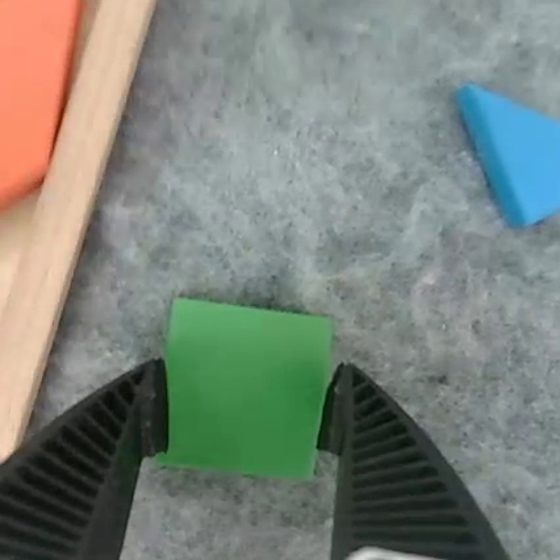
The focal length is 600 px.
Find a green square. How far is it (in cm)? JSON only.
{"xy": [246, 352], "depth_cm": 12.9}
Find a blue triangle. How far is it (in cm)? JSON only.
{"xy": [542, 161], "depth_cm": 13.6}
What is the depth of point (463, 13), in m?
0.143
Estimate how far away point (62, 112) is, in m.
0.130
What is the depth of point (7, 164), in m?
0.126
